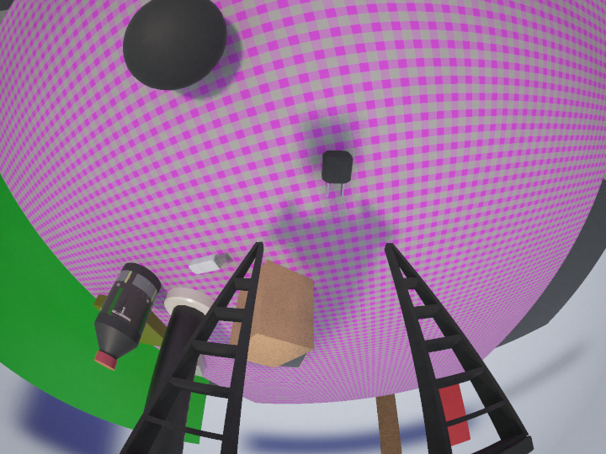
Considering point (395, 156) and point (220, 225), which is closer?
point (395, 156)

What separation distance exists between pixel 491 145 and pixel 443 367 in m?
0.762

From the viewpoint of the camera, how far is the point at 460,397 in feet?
4.237

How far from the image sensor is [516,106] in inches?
5.81

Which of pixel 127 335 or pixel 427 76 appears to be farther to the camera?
pixel 127 335

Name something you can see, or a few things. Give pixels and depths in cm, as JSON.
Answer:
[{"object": "box", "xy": [279, 317], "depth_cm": 22.9}, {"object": "plug", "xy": [337, 168], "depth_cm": 18.2}, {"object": "bottle", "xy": [124, 313], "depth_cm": 23.5}, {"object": "ball", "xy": [174, 42], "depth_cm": 8.6}]

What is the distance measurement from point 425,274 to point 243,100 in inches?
11.48

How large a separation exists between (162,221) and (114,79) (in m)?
0.158

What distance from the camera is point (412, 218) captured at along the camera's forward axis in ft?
0.770

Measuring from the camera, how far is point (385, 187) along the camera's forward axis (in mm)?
213

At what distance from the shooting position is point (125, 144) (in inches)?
7.10

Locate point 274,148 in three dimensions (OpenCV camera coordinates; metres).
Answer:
(-0.023, -0.064, 0.191)

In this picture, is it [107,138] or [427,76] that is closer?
[427,76]

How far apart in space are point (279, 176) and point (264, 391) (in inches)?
32.62

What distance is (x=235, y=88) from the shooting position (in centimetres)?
15.8

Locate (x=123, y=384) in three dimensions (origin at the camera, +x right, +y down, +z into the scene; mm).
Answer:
(-636, 559, 574)

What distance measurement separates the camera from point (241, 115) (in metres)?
0.172

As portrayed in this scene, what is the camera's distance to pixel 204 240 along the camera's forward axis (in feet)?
0.842
